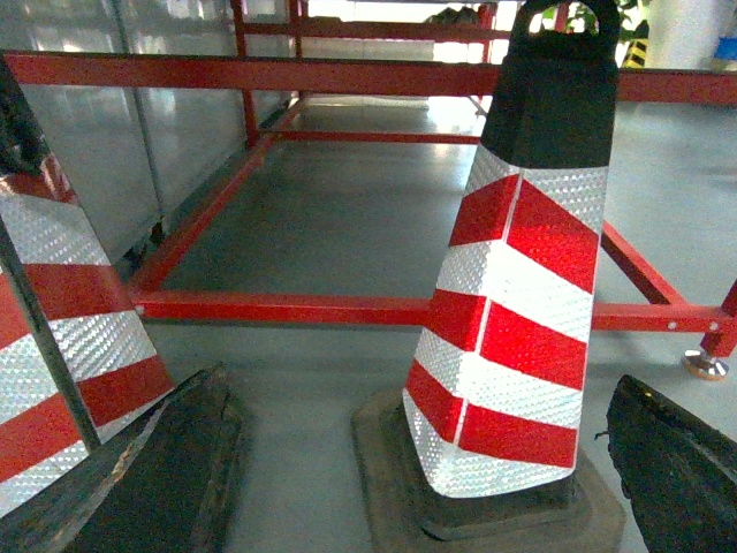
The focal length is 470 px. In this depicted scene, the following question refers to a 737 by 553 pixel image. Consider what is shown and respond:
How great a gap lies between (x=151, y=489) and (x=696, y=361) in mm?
1112

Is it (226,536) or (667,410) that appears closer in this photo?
(667,410)

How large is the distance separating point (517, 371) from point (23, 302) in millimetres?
488

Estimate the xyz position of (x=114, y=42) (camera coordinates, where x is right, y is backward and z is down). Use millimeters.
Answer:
(-586, -1017, -542)

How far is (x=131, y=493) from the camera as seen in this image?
0.069m

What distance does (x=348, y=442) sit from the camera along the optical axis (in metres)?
0.766

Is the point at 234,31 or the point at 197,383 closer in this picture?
the point at 197,383

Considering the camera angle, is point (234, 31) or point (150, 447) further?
point (234, 31)

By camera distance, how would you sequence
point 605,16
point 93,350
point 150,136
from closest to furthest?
point 605,16 → point 93,350 → point 150,136

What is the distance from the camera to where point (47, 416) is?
1.489 ft

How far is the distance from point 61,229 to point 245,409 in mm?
464

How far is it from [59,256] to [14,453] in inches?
7.86

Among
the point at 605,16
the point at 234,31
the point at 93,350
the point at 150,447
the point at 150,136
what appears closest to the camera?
the point at 150,447

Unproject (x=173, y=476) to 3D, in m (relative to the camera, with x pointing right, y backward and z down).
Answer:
(-0.035, -0.078, 0.032)

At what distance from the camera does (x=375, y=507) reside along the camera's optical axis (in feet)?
2.149

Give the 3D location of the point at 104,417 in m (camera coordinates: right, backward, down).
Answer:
(-0.303, -0.506, 0.142)

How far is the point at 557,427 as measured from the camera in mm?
576

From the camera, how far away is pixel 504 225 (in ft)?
1.479

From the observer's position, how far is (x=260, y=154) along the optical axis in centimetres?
179.4

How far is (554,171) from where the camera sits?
432 mm

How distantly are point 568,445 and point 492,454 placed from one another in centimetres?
10.5

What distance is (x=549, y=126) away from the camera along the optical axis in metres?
0.419

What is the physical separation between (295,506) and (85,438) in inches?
12.59
